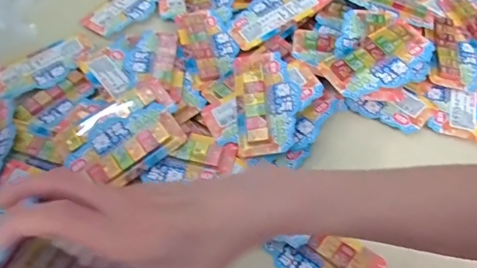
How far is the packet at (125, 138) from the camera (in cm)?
50.3
